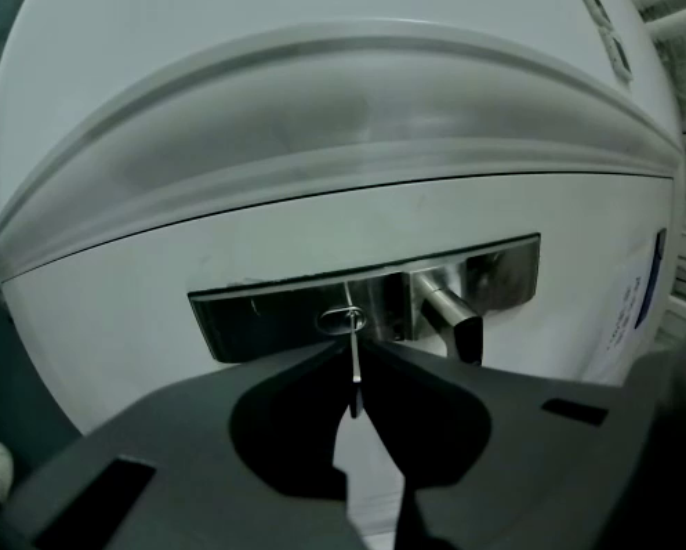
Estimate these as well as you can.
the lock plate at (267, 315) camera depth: 16.2 cm
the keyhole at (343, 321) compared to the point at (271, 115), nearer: the point at (271, 115)
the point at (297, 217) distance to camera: 14.3 cm
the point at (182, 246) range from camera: 14.6 cm
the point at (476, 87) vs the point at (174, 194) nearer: the point at (476, 87)
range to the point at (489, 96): 9.6 cm
